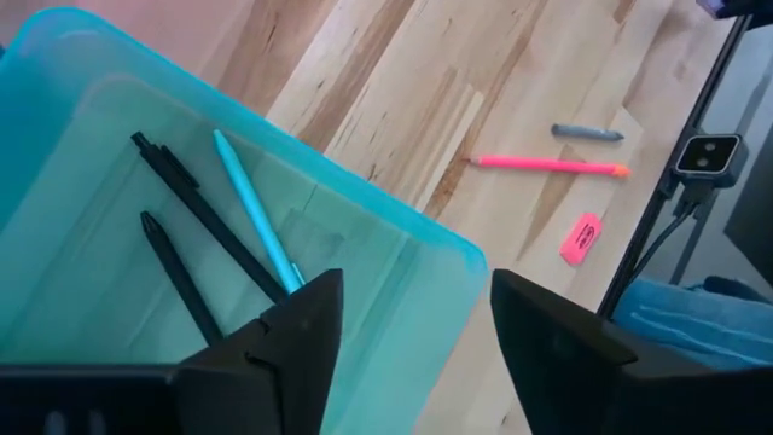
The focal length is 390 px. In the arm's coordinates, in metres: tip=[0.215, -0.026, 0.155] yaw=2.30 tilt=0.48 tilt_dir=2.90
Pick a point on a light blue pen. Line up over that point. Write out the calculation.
Light blue pen: at (285, 267)
Where the gripper would land: (304, 228)
Offset right in the picture: about -0.015 m
Offset up in the picture: about -0.024 m
Picture right, in the arm's axes = (cos(yaw), sin(yaw)) = (cos(2.30), sin(2.30)) = (-0.666, 0.746)
Picture up, in the arm's axes = (-sin(yaw), cos(yaw)) = (-0.746, -0.666)
Move = offset right * picture right + offset up * picture up = -0.015 * (-0.666, 0.746) + (-0.024) * (-0.746, -0.666) = (0.028, 0.005) m
New position = tip + move = (0.215, -0.026) + (0.028, 0.005) = (0.243, -0.021) m
Distance to move = sqrt(0.028^2 + 0.005^2) = 0.028 m
Lined up to begin with (within 0.02 m)? 0.028 >= 0.02, so no
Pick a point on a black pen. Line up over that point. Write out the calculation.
Black pen: at (160, 157)
Where the gripper would land: (304, 228)
Offset right in the picture: about -0.085 m
Offset up in the picture: about 0.046 m
Picture right, in the arm's axes = (cos(yaw), sin(yaw)) = (cos(2.30), sin(2.30)) = (-0.666, 0.746)
Picture up, in the arm's axes = (-sin(yaw), cos(yaw)) = (-0.746, -0.666)
Move = offset right * picture right + offset up * picture up = -0.085 * (-0.666, 0.746) + 0.046 * (-0.746, -0.666) = (0.022, -0.094) m
New position = tip + move = (0.215, -0.026) + (0.022, -0.094) = (0.237, -0.120) m
Distance to move = sqrt(0.022^2 + (-0.094)^2) = 0.097 m
Lined up to begin with (within 0.02 m)? 0.097 >= 0.02, so no
